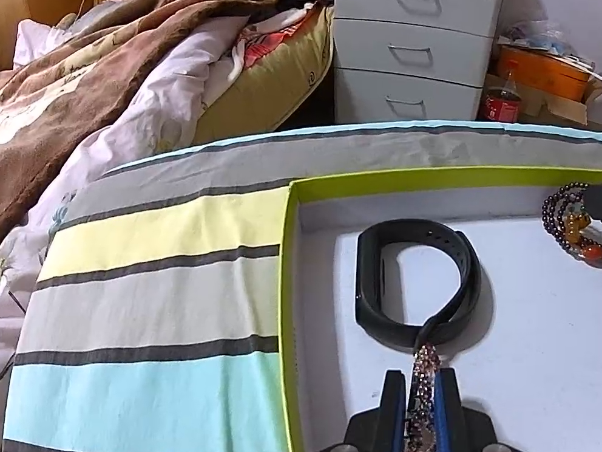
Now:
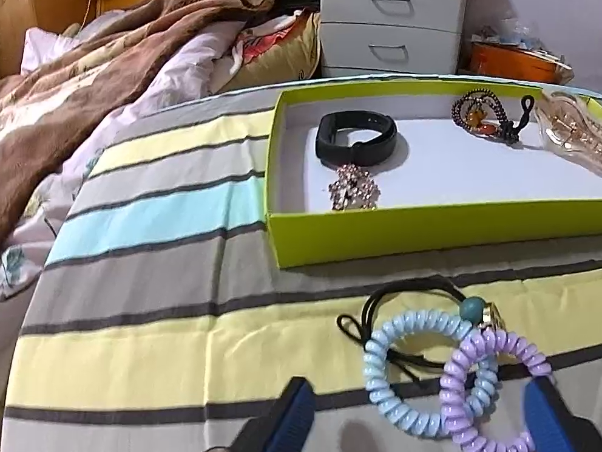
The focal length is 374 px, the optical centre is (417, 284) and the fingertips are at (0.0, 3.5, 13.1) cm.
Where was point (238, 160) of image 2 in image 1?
[230, 303]
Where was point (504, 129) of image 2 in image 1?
out of view
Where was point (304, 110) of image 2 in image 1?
[330, 209]
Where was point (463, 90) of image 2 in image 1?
[554, 182]
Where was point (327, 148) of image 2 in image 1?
[379, 322]
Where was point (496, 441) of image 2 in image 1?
out of view
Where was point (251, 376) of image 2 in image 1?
out of view
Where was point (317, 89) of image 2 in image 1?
[350, 180]
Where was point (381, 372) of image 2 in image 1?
out of view
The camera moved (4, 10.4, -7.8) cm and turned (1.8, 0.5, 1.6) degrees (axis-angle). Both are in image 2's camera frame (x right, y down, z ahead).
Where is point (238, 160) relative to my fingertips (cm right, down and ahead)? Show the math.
Same point in image 1: (230, 303)
Lens distortion: too large to triangulate
Estimated depth ≈ 23.3 cm
Right of the camera ≈ -12.7 cm
Down from the camera ≈ -8.8 cm
From the fingertips = (right, down, depth) − fingertips = (-12.7, -8.8, 23.3) − (0.0, 3.5, 13.1) = (-12.7, -12.3, 10.2) cm
Is that point where the fingertips would close? no
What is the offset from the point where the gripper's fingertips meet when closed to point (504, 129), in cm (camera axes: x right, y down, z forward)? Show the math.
Same point in image 1: out of view, so can't triangulate
Estimated depth ≈ 26.2 cm
Right of the camera ≈ 6.7 cm
Down from the camera ≈ -11.8 cm
From the fingertips = (right, down, depth) − fingertips = (6.7, -11.8, 26.2) − (0.0, 3.5, 13.1) = (6.7, -15.3, 13.1) cm
Is that point where the fingertips would close? no
